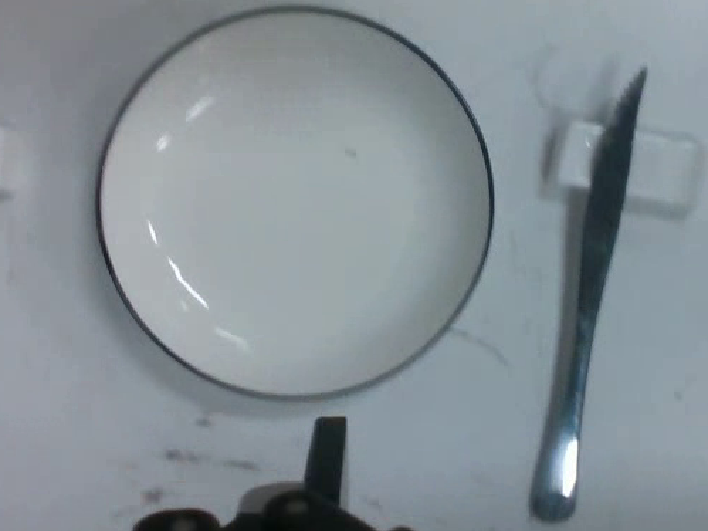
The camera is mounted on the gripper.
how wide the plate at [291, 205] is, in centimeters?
18.3

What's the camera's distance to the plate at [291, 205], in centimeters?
41.3

